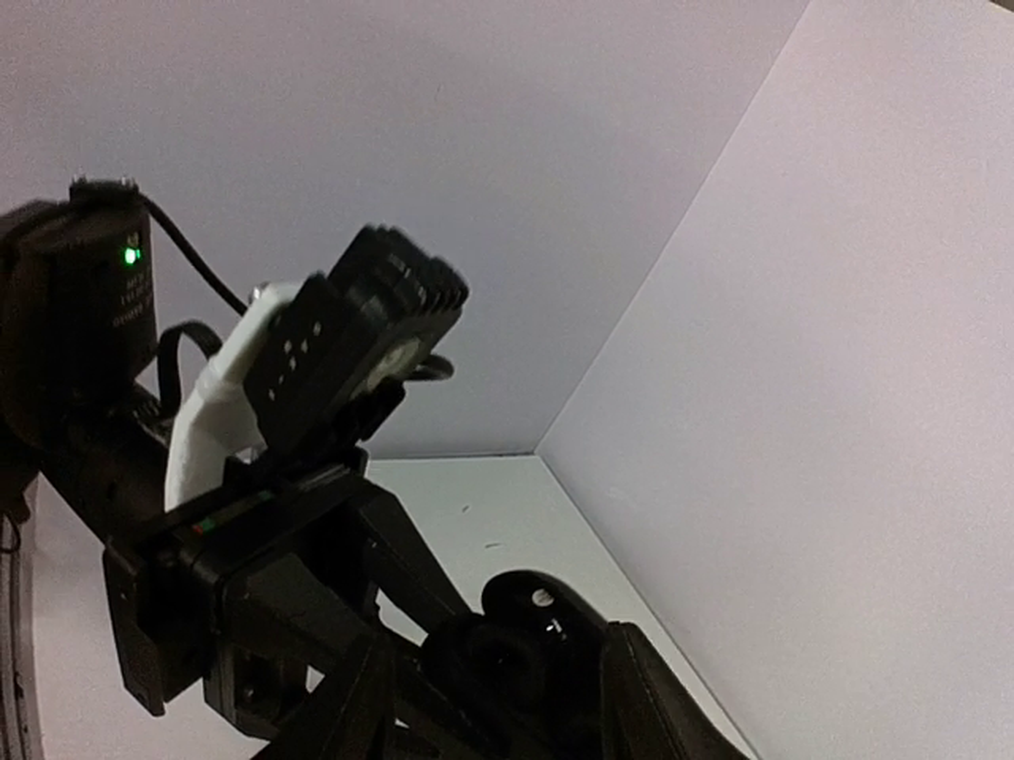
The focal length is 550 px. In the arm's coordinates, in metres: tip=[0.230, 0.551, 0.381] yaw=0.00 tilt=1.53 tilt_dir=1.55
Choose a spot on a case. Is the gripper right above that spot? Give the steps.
Case: pixel (539, 619)
Going straight down, the gripper lands at: (421, 731)
Offset right in the image ≈ 0.023 m
Offset up in the image ≈ 0.029 m
Image right, in the arm's axes = (cos(yaw), sin(yaw)) = (cos(0.00), sin(0.00)) = (1.000, 0.000)
Image up, in the arm's axes = (-sin(yaw), cos(yaw)) = (0.000, 1.000)
Move = offset right × image right + offset up × image up = 0.023 × (1.000, 0.000) + 0.029 × (0.000, 1.000) = (0.023, 0.029) m
New position = tip + move = (0.230, 0.551) + (0.023, 0.029) = (0.253, 0.580) m
Length of the move = √(0.023² + 0.029²) = 0.037 m
Lined up (within 0.02 m)? 0.037 ≥ 0.02, so no
